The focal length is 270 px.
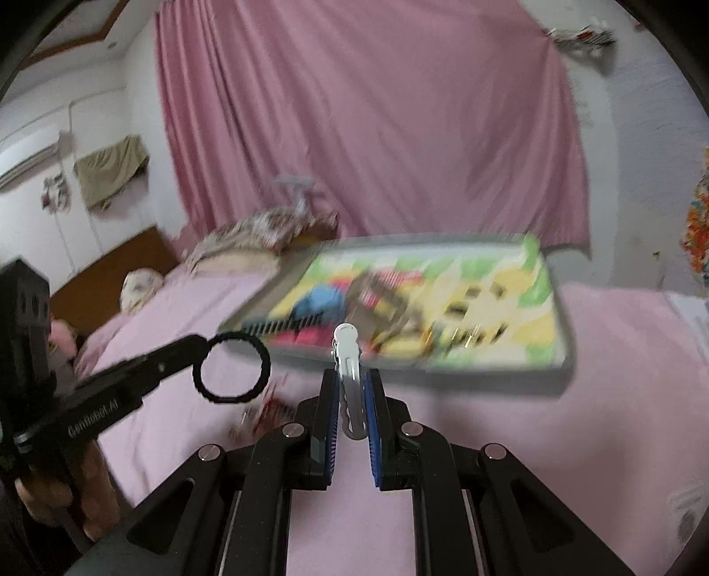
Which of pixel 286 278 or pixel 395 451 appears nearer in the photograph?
pixel 395 451

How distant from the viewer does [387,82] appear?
86.3 centimetres

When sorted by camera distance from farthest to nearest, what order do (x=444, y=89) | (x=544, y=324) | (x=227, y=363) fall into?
(x=444, y=89) → (x=227, y=363) → (x=544, y=324)

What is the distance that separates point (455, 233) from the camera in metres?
1.170

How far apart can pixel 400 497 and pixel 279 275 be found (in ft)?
1.097

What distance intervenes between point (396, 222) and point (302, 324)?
112.6cm

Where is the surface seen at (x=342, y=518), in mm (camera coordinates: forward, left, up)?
(130, 5, -127)

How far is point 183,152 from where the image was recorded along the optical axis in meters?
1.355

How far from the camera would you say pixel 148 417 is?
0.770 feet

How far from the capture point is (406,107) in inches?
36.00

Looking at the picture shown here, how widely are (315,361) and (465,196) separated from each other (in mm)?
1128

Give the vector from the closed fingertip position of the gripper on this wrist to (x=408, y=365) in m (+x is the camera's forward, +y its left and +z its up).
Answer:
(0.054, -0.039, -0.002)

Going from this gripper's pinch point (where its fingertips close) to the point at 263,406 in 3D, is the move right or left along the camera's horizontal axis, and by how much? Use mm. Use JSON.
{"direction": "left", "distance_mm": 79}

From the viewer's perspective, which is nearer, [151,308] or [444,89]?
[444,89]

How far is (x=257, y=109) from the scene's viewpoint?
44.03 inches

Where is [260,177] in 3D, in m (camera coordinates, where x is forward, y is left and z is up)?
(1.343, 0.504, 0.741)

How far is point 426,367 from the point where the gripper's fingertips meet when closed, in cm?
7.1

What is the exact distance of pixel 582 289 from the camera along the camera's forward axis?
233mm

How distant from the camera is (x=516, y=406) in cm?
16.2

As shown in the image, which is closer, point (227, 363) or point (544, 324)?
point (544, 324)

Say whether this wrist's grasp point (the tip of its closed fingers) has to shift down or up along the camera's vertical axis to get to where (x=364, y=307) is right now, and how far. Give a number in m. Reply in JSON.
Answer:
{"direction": "up", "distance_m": 0.038}

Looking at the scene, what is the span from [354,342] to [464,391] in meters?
0.105

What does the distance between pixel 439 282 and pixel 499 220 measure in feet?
3.177

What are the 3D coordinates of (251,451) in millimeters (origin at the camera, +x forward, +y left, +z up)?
(69, 29, -42)

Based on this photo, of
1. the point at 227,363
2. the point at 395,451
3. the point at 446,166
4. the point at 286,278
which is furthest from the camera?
the point at 446,166

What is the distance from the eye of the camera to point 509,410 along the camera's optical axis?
0.162 m

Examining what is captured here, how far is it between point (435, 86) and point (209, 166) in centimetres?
139.9
